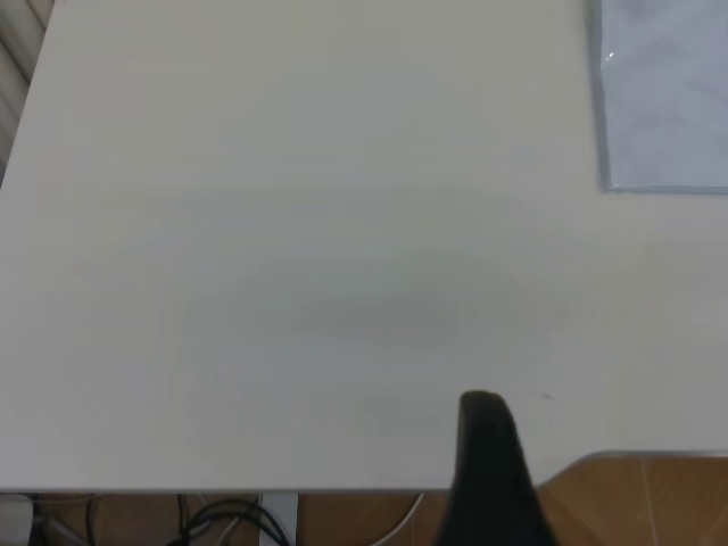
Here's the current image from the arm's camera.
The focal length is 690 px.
Which one is more in the foreground, the spot at (391,179) or the spot at (226,414)?
Answer:
The spot at (226,414)
Which one is more in the foreground, the spot at (338,297) or the spot at (296,35)?
Answer:
The spot at (338,297)
Estimate the distance from the camera to the spot at (592,39). Roughly is fine.
Answer:
Approximately 60 centimetres
what is distance of the spot at (205,112) to the camera
Roughly is fine.
Answer:
Approximately 58 centimetres
From the camera, how far is the spot at (33,90)? Roughly is fine.
Answer:
Approximately 59 centimetres
